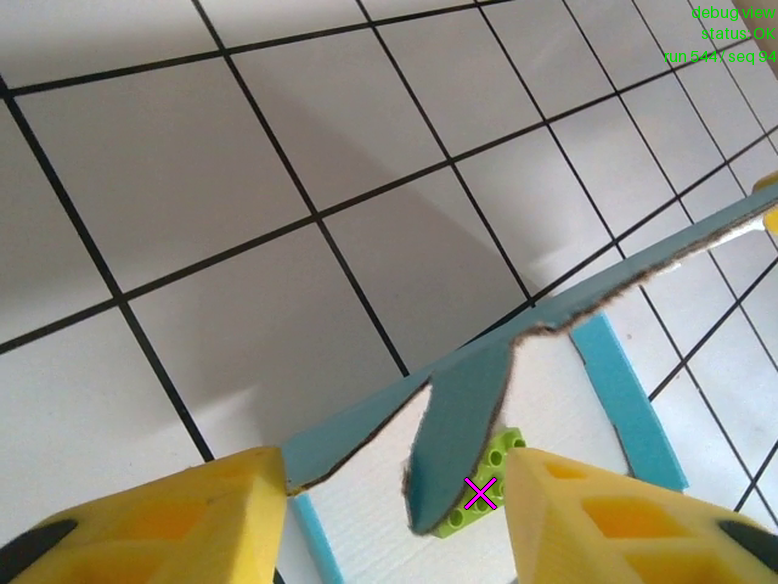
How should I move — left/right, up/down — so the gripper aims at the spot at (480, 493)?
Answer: To center the spot at (480, 493) on the tool axis, the gripper moves 0.044 m right and 0.118 m down.
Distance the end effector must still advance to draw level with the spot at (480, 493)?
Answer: The forward distance from the fingertips along the gripper's axis to the spot at (480, 493) is 0.098 m.
